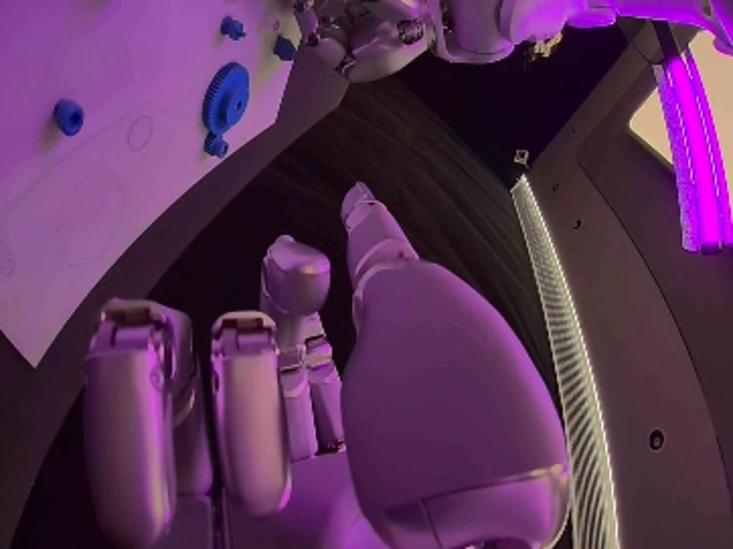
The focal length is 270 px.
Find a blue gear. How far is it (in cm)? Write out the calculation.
Pixel: (227, 98)
Edges: (225, 65), (225, 130)
Apparent size = 130 - 65 = 65 px
Actual size ≈ 5.1 cm
Depth = focal length * actual size / apparent size = 270 * 5.1 / 65 = 21.2 cm
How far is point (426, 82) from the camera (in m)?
2.168
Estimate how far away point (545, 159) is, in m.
2.228
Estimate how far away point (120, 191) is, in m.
0.153
